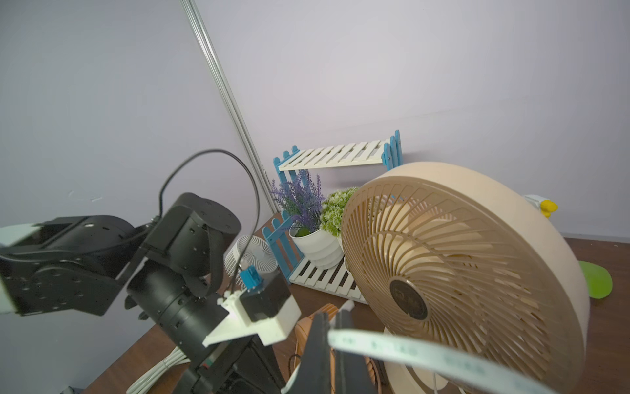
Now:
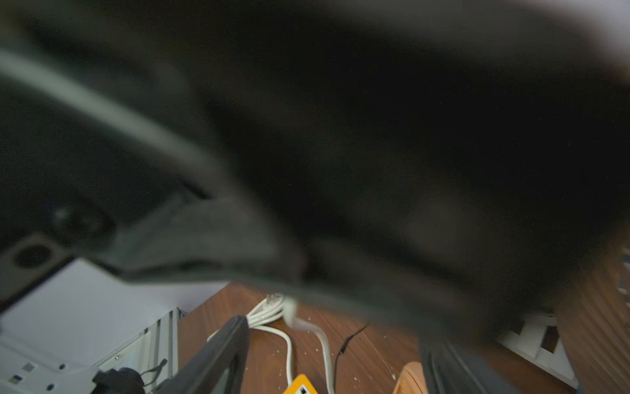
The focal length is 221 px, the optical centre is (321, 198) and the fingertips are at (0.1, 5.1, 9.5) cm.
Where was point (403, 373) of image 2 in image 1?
[296, 327]
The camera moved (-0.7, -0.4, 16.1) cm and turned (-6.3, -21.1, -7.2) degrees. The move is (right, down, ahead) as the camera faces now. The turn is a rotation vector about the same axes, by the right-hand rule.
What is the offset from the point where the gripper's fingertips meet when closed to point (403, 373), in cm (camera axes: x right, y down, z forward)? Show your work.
In image 1: (296, 327)
Lens distortion: small
Without the rotation = (296, 327) rotated by (6.3, 21.1, 7.2) degrees = (364, 299)
Disparity in y = 299 - 373 = -74 px
Pixels from centre = 299 - 198 = 101 px
Depth = (focal length * move down - pixels from centre * move ahead) / disparity = (221 * (-0.4) - 101 * 16.1) / (-74) = (-88.4 - 1626.1) / (-74) = -1714.5 / (-74) = 23.2 cm
Right of the camera: about 8.5 cm
Down from the camera: about 17.2 cm
Offset = (right, down, depth) - fingertips = (8.5, 17.2, 23.2) - (0.1, 5.1, 9.5) = (8.4, 12.1, 13.7) cm
Between the fingers? no
